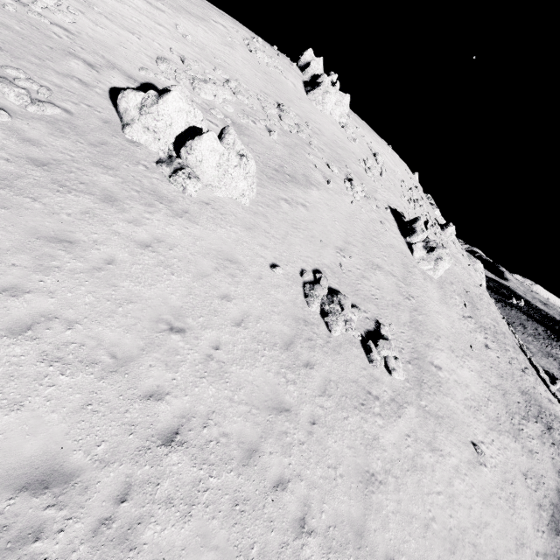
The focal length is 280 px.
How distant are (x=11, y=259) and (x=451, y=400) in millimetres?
20862

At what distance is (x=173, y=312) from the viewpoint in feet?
28.8

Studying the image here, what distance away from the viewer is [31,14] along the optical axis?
1344 cm

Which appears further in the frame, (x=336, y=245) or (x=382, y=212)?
(x=382, y=212)

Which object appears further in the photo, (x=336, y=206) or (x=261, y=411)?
(x=336, y=206)

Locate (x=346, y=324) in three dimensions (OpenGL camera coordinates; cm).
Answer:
(324, -217, -1374)

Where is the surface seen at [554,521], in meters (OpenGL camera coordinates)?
(14.51, -12.80, -14.81)

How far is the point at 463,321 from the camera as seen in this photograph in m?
27.0

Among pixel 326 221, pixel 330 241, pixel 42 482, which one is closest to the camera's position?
pixel 42 482

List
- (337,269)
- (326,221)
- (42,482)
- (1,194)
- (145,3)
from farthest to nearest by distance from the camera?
(145,3)
(326,221)
(337,269)
(1,194)
(42,482)

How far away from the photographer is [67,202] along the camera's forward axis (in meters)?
8.89

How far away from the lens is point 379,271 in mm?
20734

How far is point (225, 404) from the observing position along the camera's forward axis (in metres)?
8.03

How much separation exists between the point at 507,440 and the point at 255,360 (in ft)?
61.7

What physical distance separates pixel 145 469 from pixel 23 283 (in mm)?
5280

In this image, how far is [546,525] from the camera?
46.9 ft

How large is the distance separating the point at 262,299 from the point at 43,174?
27.7 ft

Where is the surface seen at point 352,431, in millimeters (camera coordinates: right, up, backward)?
(2667, -5608, -10344)

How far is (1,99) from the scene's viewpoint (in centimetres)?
969

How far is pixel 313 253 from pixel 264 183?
17.8ft

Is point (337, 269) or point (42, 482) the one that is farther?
point (337, 269)

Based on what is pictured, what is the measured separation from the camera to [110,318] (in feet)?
24.8

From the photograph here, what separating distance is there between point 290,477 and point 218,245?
28.1 feet
